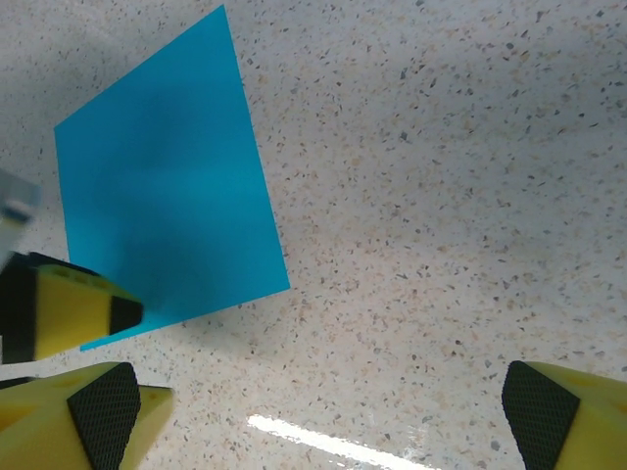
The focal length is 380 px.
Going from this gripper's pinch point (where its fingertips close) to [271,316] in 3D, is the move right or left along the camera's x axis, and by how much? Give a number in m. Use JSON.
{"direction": "left", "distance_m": 0.025}

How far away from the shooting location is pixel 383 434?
18.2 cm

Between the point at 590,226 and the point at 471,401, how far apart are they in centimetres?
8.8

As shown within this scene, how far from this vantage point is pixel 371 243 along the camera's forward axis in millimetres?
191

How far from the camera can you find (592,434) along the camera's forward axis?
0.06m

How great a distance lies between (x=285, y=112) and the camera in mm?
220

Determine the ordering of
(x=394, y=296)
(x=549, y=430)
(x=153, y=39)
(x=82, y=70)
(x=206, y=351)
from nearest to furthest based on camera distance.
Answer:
(x=549, y=430), (x=394, y=296), (x=206, y=351), (x=153, y=39), (x=82, y=70)

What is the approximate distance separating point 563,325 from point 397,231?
0.259ft

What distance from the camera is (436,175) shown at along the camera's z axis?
17.9cm

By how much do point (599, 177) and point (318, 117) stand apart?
13.2 centimetres

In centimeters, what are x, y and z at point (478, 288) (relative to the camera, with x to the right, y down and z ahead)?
(7.2, 2.2, 16.8)

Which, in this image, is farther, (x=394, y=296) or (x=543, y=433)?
(x=394, y=296)

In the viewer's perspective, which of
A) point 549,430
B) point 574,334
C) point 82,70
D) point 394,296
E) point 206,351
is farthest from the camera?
point 82,70

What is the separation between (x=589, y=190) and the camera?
0.499 ft

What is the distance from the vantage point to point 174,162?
0.26 metres

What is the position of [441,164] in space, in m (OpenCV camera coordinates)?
(0.059, -0.035, 0.179)

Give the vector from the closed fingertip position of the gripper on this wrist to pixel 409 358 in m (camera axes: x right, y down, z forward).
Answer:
(0.043, 0.022, 0.086)

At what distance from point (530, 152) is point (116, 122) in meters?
0.28

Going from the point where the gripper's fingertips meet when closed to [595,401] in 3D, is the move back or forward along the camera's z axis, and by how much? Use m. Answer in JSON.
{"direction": "back", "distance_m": 0.026}

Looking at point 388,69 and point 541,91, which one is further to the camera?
point 388,69

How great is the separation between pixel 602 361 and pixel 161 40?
31.7 centimetres

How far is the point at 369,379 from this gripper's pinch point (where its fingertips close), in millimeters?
103

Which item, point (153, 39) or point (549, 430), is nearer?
point (549, 430)

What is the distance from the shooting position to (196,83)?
9.95 inches

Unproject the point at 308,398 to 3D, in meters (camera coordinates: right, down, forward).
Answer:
(-0.004, 0.084, 0.201)

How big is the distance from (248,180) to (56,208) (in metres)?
0.19

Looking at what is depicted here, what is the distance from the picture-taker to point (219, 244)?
0.768ft
